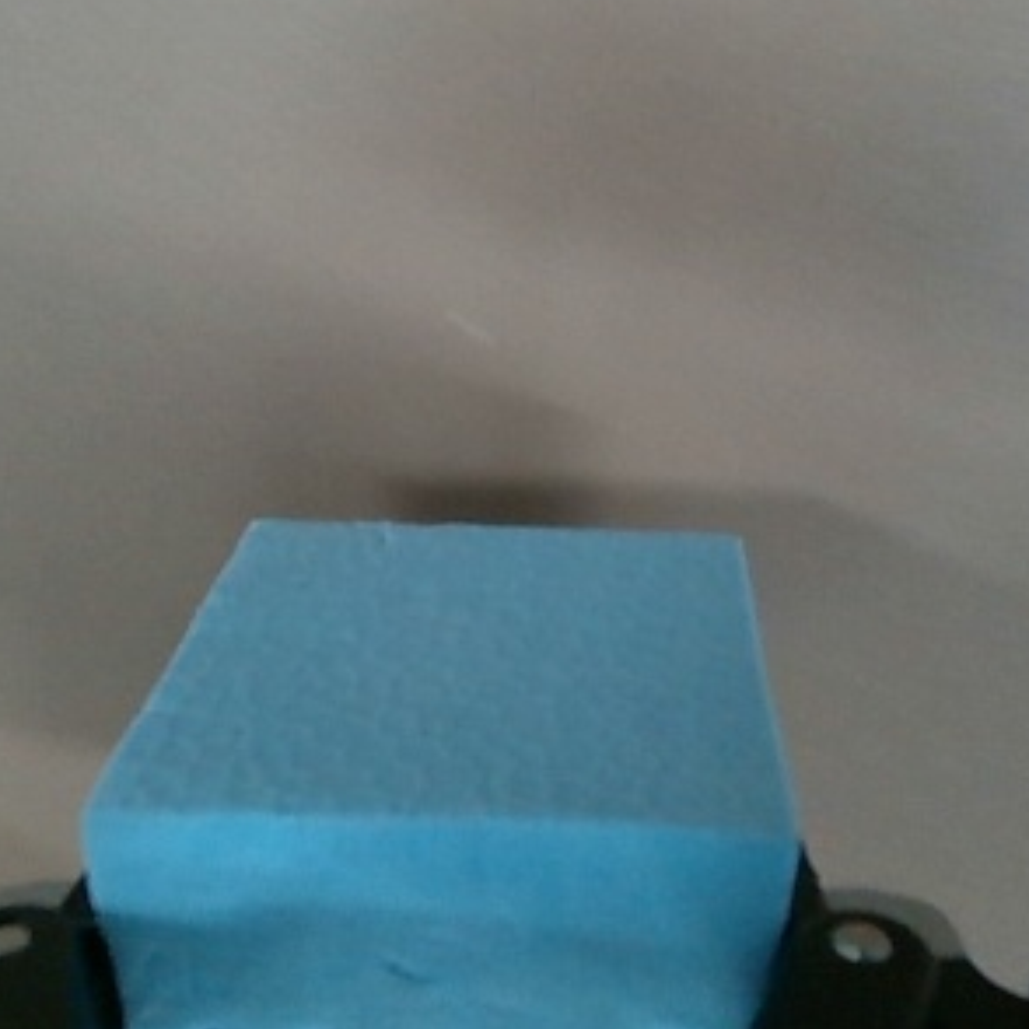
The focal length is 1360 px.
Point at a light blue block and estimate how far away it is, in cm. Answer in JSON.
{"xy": [446, 834], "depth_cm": 11.2}
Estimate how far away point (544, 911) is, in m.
0.114
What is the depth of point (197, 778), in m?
0.115
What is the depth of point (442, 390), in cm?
19.0
